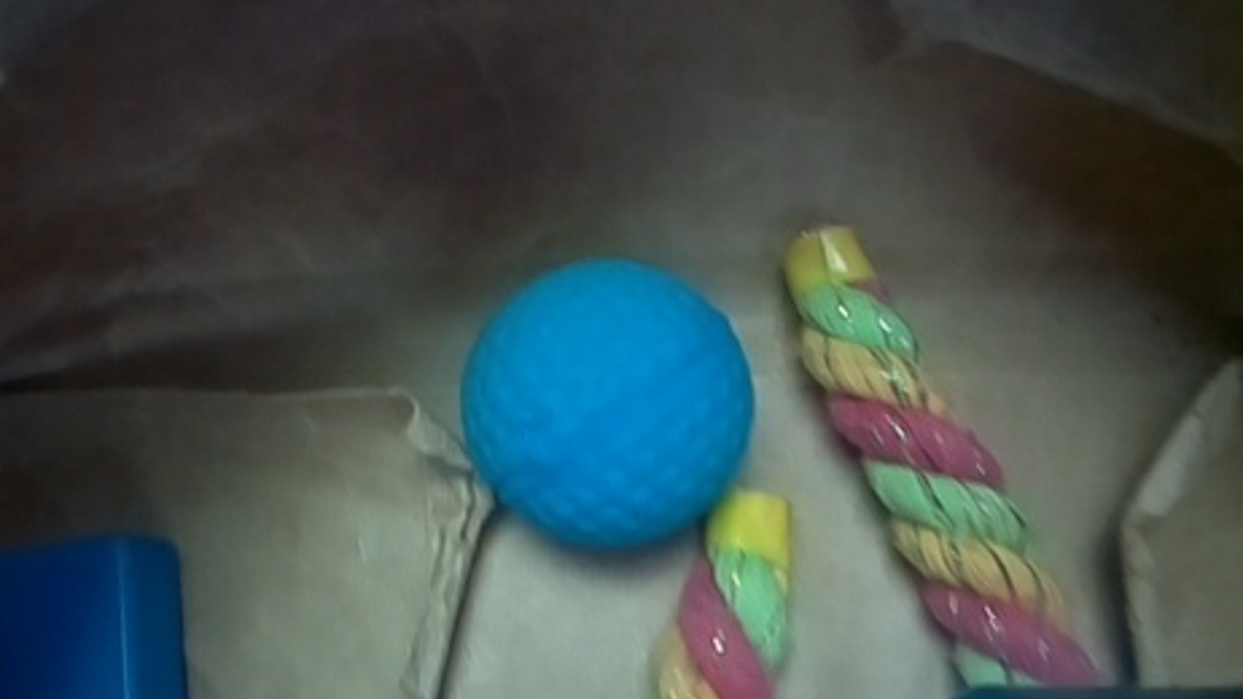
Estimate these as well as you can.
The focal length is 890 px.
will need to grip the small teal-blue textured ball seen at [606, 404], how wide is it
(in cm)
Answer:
About 3.8 cm, judging by the image.
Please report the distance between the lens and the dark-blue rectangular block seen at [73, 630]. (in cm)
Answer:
12.9 cm.
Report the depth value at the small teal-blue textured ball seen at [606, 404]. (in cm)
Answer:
Approximately 11.0 cm.
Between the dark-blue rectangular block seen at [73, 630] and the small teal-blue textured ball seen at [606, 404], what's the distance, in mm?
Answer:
About 86 mm, straight-line.
